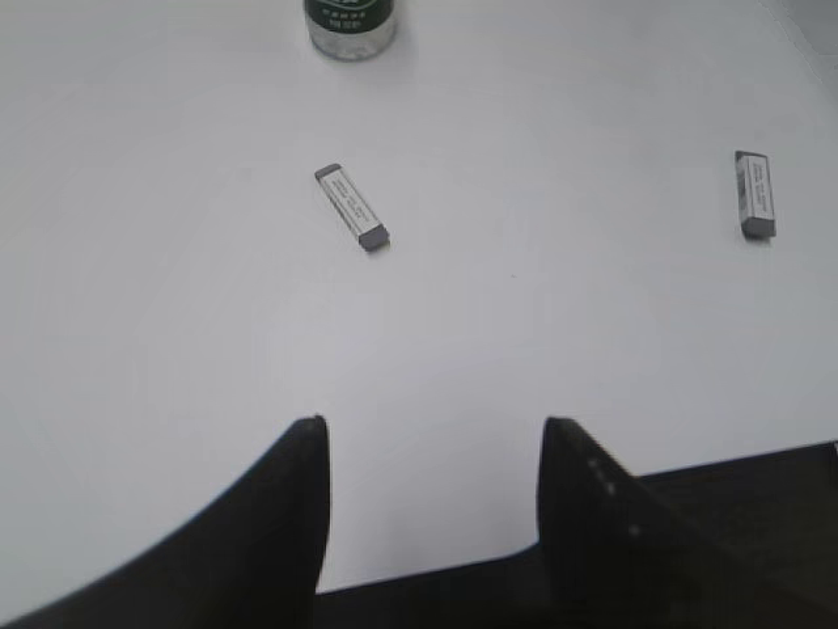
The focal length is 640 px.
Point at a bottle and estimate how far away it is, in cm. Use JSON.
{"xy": [350, 29], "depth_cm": 40.2}
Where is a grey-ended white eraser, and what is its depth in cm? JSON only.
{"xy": [757, 219], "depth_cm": 37.6}
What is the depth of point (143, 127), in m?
0.40
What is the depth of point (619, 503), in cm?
8.7
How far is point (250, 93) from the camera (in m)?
0.41
